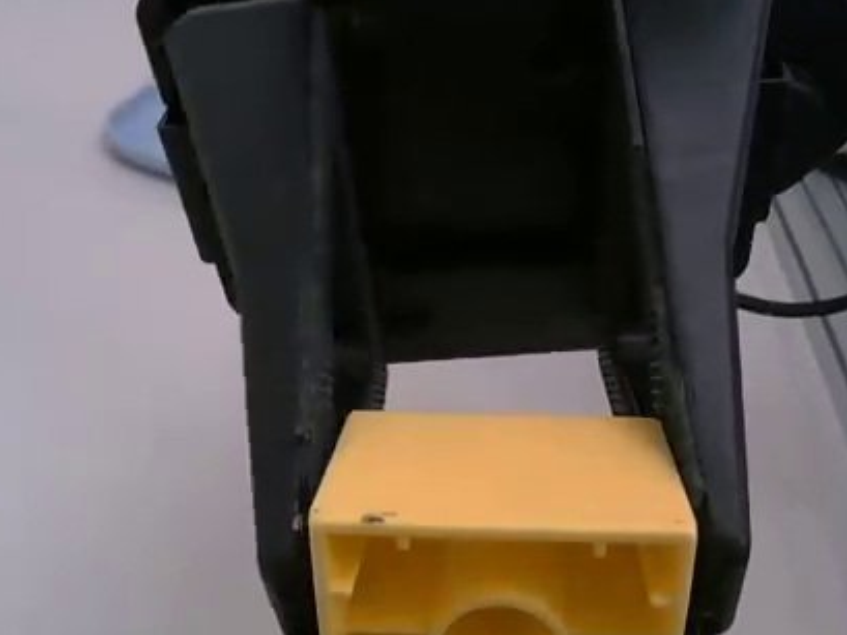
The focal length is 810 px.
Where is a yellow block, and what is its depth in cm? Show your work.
Position in the image: (504, 559)
Opposite edges: (319, 626), (684, 626)
Apparent size = 684 - 319 = 365 px
True size ≈ 3.2 cm
Depth = focal length × true size / apparent size = 810 × 3.2 / 365 = 7.1 cm
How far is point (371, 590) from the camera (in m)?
0.074
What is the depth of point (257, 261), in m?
0.088
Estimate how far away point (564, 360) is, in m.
0.474
